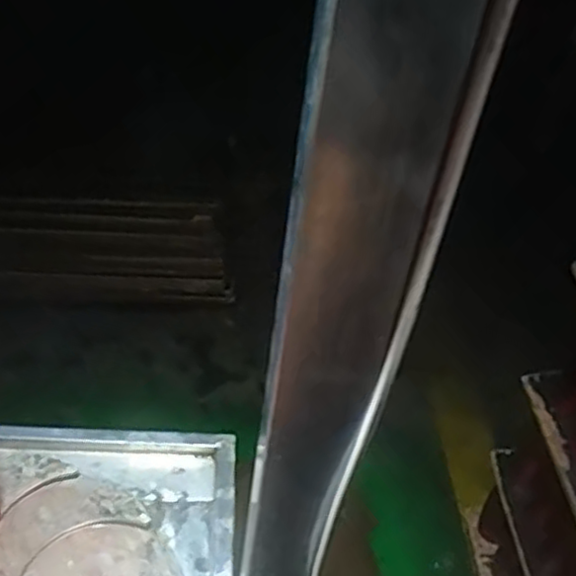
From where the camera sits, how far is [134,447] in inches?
34.50

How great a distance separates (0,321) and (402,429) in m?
1.074

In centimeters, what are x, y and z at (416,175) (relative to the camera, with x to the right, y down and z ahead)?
(5.4, -4.7, 32.1)

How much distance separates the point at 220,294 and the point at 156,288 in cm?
18.3

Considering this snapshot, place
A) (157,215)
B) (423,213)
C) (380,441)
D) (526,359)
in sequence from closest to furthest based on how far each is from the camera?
(423,213) < (380,441) < (526,359) < (157,215)

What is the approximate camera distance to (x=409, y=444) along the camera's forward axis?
153.5 centimetres

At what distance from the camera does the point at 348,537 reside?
149.4 cm

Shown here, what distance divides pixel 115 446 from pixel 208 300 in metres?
1.167

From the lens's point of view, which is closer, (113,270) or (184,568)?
(184,568)

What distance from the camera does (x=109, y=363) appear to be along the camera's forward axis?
191.3 centimetres

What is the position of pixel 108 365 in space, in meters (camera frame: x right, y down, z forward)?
(-0.491, 0.211, 1.911)

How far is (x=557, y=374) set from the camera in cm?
124.2

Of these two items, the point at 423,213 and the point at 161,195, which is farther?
the point at 161,195

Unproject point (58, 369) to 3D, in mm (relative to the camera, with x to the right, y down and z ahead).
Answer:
(-610, 216, 1851)

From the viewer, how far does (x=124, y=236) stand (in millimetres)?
1882

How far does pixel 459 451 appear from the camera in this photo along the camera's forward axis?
1.758 m

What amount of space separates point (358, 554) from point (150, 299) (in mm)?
904

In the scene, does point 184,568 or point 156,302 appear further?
point 156,302

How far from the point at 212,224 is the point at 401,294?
5.086ft

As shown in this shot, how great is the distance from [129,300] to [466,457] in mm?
980

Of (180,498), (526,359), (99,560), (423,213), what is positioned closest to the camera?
(423,213)

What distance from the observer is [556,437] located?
45.61 inches

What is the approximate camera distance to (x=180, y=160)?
176.6cm
